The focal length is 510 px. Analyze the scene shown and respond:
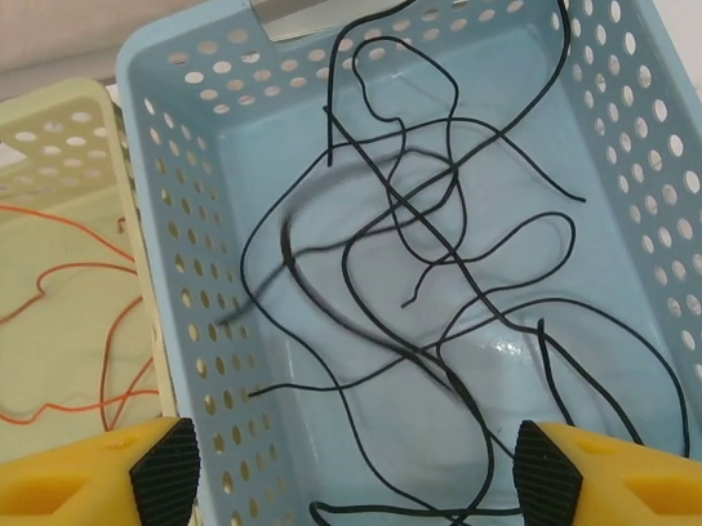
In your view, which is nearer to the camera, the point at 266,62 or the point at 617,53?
the point at 617,53

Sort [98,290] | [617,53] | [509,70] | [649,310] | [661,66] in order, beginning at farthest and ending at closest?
[98,290] > [509,70] > [649,310] > [617,53] > [661,66]

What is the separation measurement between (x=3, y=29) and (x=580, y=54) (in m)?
0.33

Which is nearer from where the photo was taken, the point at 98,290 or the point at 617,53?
the point at 617,53

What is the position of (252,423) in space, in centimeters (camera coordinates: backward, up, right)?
(-23.0, -7.2, -4.4)

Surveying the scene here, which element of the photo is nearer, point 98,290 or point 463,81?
point 463,81

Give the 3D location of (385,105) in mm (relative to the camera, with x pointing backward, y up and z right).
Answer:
(-275, 86, 19)

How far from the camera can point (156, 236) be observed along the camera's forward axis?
0.20 meters

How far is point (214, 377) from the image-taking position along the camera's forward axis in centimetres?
21.3

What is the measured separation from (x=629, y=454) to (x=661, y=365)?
7.61 inches

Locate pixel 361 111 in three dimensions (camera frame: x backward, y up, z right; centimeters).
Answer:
(-27.6, 8.3, 0.6)

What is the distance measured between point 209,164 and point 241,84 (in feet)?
0.15

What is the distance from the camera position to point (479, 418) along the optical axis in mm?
246

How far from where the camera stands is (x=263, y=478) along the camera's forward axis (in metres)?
0.23

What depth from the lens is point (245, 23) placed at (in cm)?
21.7

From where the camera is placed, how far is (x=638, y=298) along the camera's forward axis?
24.3 centimetres

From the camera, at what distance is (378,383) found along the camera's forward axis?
258 millimetres

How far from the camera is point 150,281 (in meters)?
0.20

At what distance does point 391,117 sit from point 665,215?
0.458 ft

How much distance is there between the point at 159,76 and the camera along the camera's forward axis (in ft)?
0.75

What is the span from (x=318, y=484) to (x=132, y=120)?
0.19 m

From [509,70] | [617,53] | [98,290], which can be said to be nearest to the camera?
[617,53]

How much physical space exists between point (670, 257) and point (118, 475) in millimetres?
222
